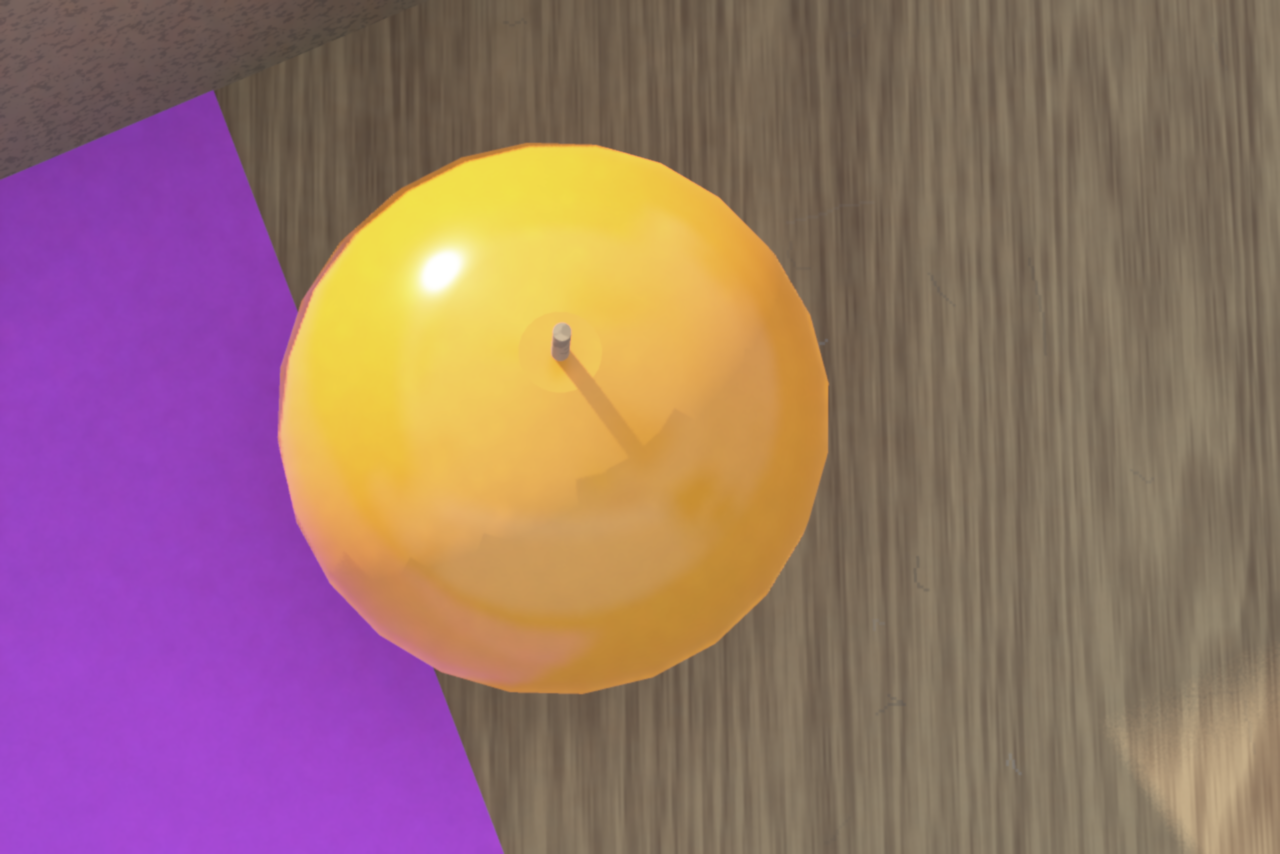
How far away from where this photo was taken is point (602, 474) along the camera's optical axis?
55.3 cm

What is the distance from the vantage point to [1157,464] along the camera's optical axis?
0.629m

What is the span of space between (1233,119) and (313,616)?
162 millimetres

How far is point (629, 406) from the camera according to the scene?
55.4cm

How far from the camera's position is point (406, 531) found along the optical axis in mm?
559

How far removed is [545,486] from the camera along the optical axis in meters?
0.552

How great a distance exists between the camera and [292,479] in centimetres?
57.7

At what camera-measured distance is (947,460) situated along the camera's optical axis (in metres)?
0.628

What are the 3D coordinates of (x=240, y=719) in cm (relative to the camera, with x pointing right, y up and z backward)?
(-5.9, -4.3, -61.2)

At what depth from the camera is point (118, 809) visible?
608mm

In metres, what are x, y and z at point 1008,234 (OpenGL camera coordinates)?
(0.057, 0.030, -0.637)

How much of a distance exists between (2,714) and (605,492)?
112 millimetres

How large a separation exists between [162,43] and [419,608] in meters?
0.099

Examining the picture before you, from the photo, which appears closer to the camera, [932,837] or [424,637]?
[424,637]

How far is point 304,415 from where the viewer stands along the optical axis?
1.868 ft

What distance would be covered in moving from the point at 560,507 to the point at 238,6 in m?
0.102

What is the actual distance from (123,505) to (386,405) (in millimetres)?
77

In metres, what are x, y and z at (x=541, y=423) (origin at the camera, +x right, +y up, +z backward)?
(-0.013, 0.000, -0.552)

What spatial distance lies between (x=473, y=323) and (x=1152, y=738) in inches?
5.18

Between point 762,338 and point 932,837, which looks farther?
point 932,837

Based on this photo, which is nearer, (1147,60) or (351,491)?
(351,491)
